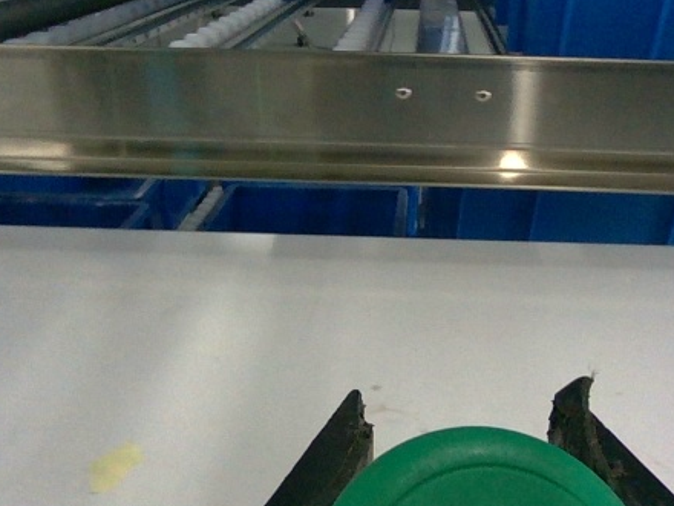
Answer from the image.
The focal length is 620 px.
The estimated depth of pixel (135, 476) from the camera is 37.9cm.
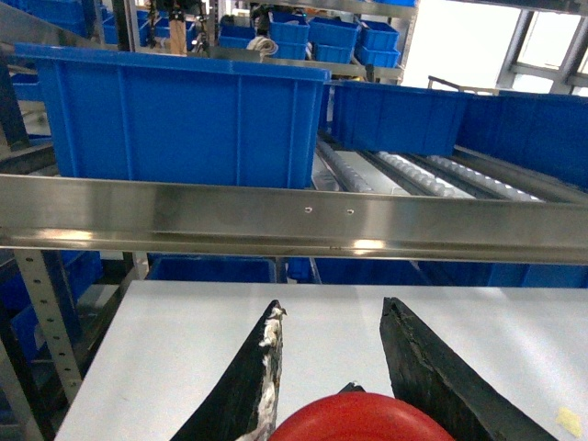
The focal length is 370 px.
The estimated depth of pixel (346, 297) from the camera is 58.3cm.
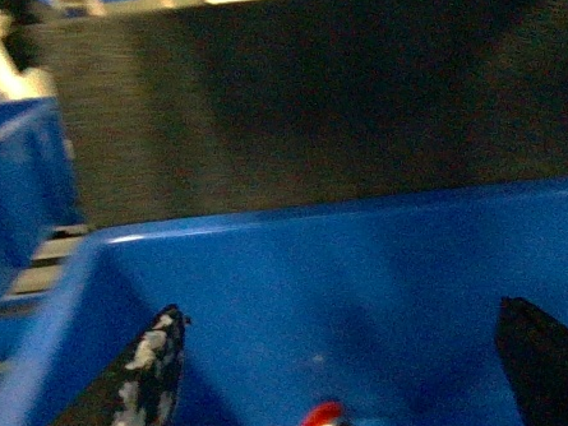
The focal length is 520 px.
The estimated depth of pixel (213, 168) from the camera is 26.9cm.
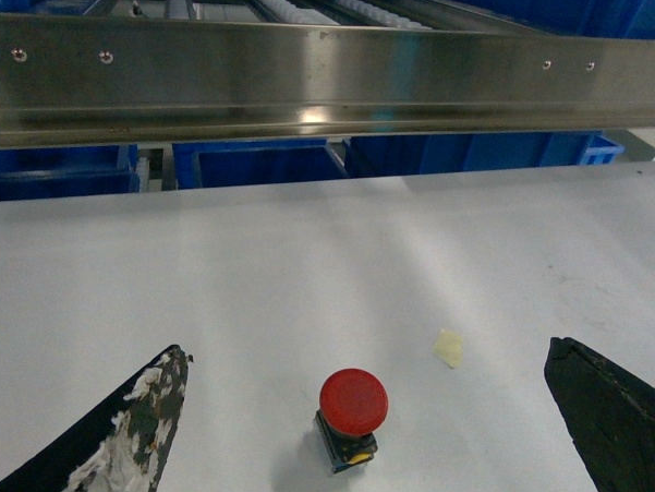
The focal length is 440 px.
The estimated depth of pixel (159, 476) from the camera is 8.9cm.
